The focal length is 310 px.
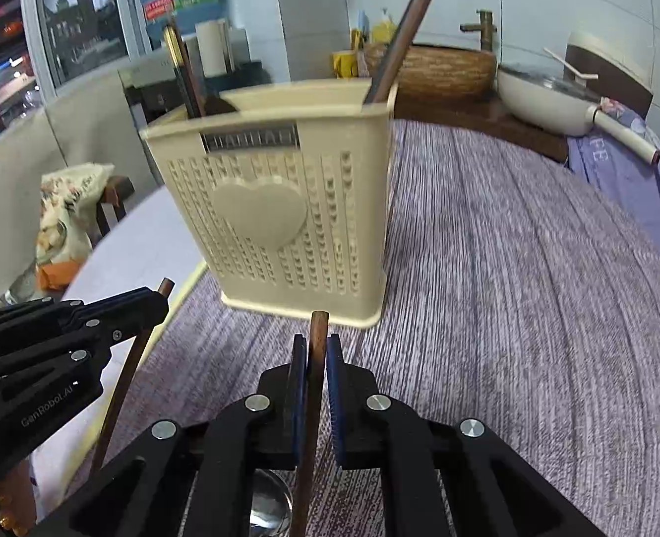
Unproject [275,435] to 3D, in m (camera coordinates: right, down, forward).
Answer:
(-0.013, 0.043, 0.069)

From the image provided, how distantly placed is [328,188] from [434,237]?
0.177 meters

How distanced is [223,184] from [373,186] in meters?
0.079

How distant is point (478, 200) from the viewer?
0.328m

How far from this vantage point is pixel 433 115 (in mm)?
617

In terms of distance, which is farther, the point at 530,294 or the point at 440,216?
the point at 440,216

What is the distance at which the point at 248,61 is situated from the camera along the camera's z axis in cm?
82.0

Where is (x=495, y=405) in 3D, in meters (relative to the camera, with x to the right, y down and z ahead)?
(0.109, 0.089, 0.164)

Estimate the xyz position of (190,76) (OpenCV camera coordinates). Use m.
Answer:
(-0.096, -0.135, 0.167)

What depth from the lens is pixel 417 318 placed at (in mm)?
222

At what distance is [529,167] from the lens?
1.268ft

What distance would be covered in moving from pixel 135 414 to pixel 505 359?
273mm

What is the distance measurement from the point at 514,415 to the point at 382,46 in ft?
2.601

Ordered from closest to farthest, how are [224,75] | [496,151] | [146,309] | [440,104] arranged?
[146,309] < [496,151] < [440,104] < [224,75]

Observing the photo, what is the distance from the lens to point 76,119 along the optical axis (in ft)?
2.152

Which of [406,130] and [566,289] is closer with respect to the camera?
[566,289]

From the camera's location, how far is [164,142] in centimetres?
14.1

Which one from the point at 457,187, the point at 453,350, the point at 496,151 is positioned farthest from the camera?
the point at 496,151

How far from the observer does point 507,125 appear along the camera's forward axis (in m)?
0.536

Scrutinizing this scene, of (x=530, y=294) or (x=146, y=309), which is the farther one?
(x=530, y=294)

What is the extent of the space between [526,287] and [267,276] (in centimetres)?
21.9

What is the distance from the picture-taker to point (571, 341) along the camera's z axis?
184mm

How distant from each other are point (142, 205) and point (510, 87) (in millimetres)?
777
